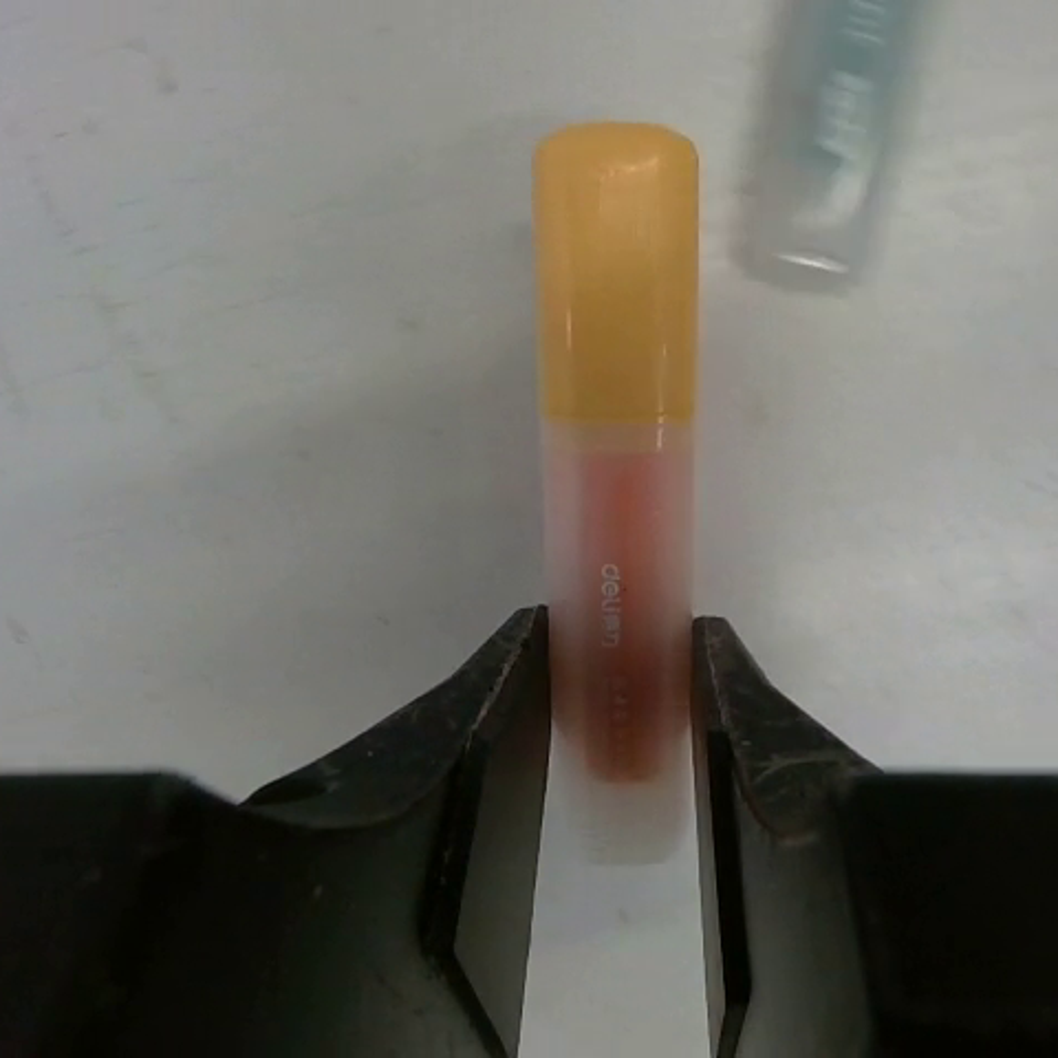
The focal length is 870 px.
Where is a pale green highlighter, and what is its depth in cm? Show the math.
Location: (838, 133)
Edges: (756, 123), (886, 149)
Span in the image = √((886 - 756)² + (149 - 123)²) = 133 px
True span ≈ 2.4 cm
Distance = focal length × true span / span in the image = 870 × 2.4 / 133 = 15.7 cm
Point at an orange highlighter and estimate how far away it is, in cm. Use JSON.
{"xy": [618, 422], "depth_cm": 12.6}
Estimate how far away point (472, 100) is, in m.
0.156
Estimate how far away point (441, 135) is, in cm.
15.8
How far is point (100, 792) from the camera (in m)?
0.034
